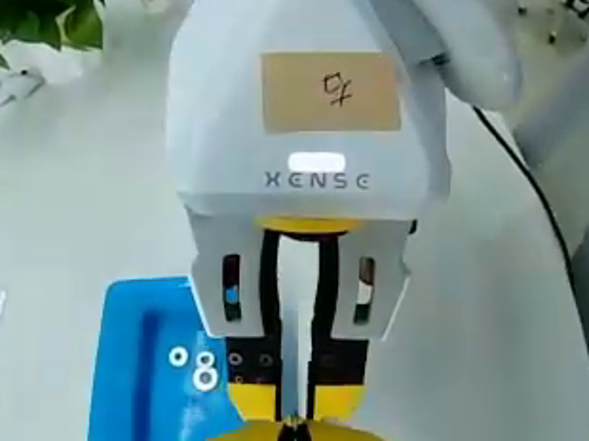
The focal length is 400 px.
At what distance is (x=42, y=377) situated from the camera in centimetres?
30.0

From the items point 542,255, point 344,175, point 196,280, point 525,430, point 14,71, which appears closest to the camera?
point 344,175

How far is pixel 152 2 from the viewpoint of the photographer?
65.3cm

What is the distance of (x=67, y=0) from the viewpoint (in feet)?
1.421

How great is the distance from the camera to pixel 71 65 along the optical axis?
563 mm

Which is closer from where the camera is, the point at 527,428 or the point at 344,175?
the point at 344,175

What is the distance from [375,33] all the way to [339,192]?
0.033 metres

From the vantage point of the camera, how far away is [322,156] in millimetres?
72

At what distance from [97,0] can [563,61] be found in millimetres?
2062

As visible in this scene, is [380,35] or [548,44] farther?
[548,44]

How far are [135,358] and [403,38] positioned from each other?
307 millimetres

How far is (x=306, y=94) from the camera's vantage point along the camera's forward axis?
2.82 inches

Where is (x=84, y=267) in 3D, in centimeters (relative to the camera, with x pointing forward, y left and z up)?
(36.4, 21.1, -4.5)

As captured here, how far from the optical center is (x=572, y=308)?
27.9 centimetres

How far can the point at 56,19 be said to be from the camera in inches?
17.07

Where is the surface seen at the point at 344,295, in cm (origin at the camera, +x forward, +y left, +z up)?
(14.8, -1.9, -2.8)

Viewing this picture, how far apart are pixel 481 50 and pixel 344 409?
0.144m

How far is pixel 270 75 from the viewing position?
0.072 metres

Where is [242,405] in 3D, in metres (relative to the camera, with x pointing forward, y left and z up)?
(0.156, 0.022, -0.078)

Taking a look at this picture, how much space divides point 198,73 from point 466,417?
0.283 meters

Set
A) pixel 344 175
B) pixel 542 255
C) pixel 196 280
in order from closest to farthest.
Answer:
pixel 344 175
pixel 196 280
pixel 542 255

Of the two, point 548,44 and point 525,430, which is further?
point 548,44

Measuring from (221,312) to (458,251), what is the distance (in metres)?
0.244
